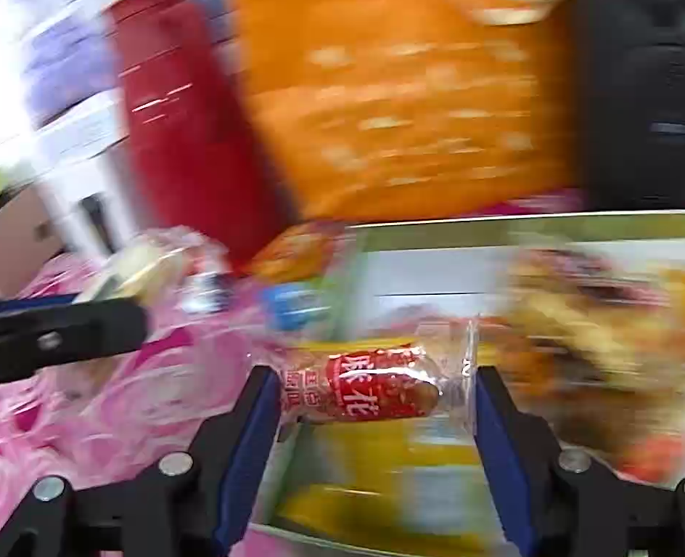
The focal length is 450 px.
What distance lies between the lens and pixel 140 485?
0.228 feet

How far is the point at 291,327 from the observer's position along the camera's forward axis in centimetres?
33.5

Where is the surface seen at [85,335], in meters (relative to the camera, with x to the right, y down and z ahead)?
(-0.079, 0.018, 0.121)

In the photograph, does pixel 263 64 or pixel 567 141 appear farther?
pixel 567 141

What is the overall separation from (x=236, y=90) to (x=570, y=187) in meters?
0.332

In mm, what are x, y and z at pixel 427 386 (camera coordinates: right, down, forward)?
(23, 30, 119)

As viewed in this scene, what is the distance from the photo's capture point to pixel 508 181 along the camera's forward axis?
1.246ft

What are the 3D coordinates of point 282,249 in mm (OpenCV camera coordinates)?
(-54, -26, 404)

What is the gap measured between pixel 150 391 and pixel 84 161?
26.6 cm

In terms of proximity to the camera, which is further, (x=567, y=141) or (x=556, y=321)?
(x=567, y=141)

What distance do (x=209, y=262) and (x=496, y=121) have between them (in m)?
0.278

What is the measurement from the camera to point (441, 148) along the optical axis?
1.169ft

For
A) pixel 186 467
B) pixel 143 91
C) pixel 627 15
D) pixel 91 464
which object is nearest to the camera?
pixel 186 467

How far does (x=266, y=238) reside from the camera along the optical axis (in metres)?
0.437

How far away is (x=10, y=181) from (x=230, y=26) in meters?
0.492

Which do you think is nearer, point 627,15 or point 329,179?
point 627,15

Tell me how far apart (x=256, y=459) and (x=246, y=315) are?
0.942ft

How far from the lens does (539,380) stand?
0.199 meters

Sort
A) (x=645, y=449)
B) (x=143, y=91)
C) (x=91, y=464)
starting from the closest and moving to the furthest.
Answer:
(x=645, y=449)
(x=91, y=464)
(x=143, y=91)

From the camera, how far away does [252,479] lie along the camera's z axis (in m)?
0.087

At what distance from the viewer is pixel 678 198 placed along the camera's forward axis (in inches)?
10.09

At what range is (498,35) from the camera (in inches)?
11.90

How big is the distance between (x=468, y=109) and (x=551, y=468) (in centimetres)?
32.7
